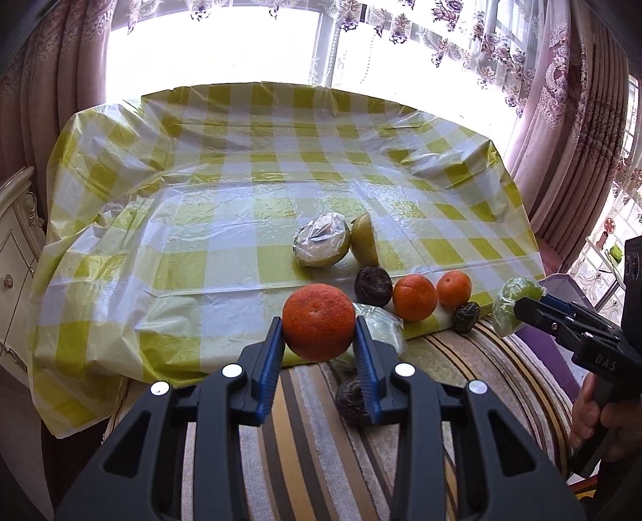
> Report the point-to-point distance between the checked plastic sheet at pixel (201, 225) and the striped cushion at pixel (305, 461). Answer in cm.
Looks like 28.7cm.
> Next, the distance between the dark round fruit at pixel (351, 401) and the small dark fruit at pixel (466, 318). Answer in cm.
16.4cm or so.
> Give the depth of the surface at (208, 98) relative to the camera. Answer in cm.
Looks like 47.7cm.
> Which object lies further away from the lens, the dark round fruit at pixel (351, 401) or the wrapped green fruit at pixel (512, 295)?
The farther one is the wrapped green fruit.
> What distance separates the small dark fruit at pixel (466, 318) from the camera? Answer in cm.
I'd say 22.3cm.
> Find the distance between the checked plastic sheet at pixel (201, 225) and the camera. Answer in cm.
29.4cm or so.
